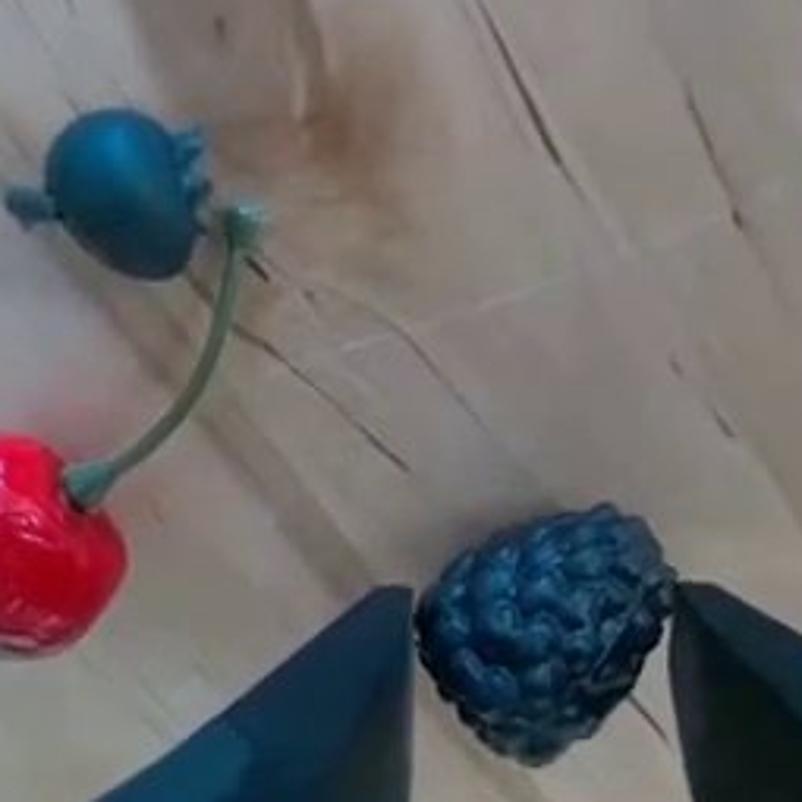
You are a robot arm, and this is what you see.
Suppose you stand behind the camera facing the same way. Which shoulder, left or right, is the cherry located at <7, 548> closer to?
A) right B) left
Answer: B
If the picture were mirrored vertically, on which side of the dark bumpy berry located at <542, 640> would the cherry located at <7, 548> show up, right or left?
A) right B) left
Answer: B
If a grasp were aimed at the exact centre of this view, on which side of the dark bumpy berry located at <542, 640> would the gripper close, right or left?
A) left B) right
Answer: A
